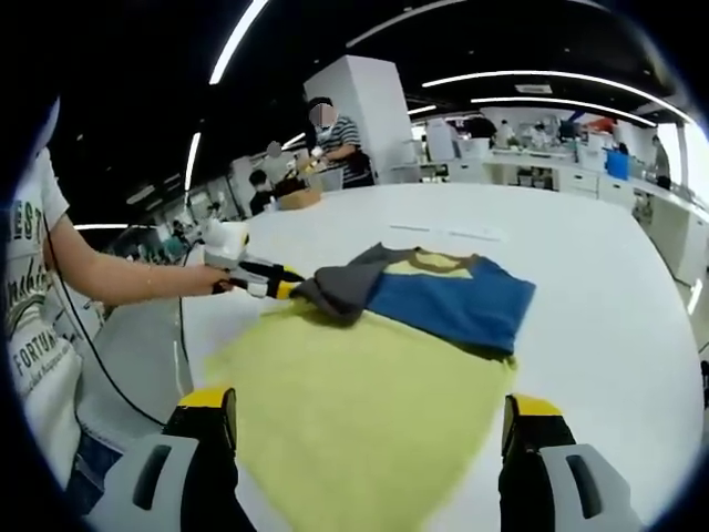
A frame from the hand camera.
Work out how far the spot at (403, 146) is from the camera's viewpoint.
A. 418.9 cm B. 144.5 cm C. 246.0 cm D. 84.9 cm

C

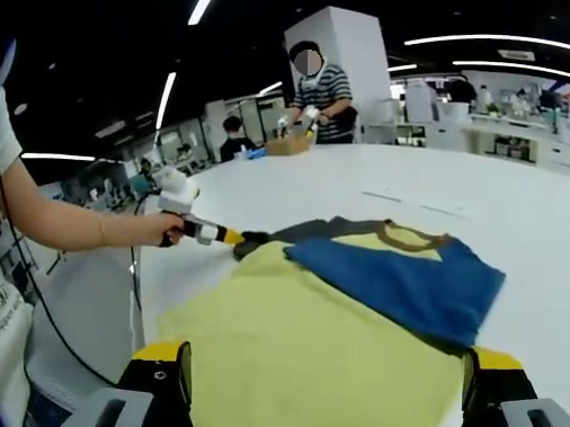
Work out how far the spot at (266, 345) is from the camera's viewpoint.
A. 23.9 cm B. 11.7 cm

A

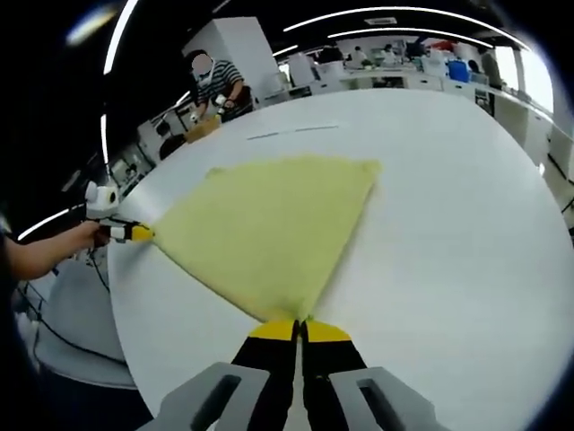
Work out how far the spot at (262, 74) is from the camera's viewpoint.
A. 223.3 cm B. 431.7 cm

A

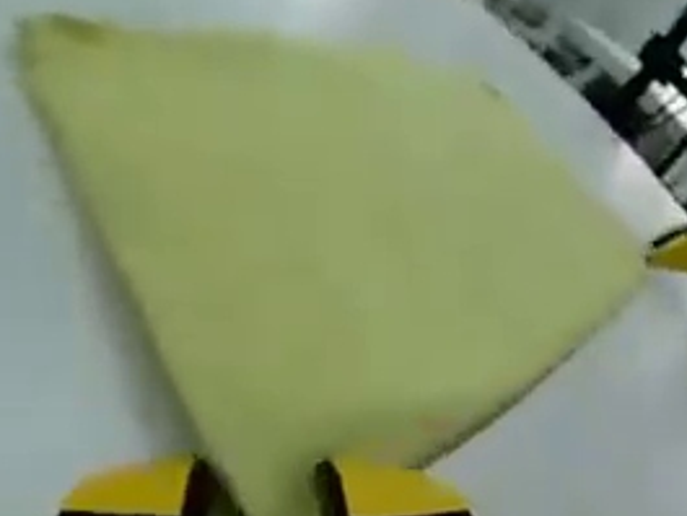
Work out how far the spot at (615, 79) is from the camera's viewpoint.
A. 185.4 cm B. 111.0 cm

A

